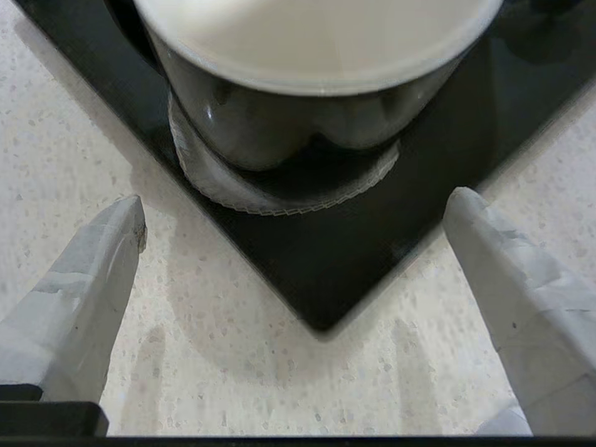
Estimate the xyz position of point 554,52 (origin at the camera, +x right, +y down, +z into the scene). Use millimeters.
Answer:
(125, -84, 212)

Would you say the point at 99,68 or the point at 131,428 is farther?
the point at 99,68

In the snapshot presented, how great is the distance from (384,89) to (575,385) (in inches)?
2.67

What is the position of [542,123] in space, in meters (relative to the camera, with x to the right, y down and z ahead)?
(0.112, -0.046, 0.199)

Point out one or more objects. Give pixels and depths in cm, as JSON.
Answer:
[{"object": "cup", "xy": [294, 118], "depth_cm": 9.5}]

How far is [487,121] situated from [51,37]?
0.733 ft

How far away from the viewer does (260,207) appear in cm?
16.5

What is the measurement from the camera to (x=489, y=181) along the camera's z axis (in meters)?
0.193

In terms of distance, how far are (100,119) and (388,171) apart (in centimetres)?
14.2

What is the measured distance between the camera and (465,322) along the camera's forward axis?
0.563 ft

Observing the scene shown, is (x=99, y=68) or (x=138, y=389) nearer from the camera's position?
(x=138, y=389)

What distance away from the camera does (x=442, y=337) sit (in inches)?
6.65

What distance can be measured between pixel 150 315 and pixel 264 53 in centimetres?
12.1

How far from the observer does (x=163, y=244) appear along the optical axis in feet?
0.577

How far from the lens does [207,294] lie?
16.9cm

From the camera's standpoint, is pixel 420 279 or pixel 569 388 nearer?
pixel 569 388

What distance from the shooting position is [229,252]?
0.576 feet

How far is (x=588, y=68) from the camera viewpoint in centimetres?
21.0
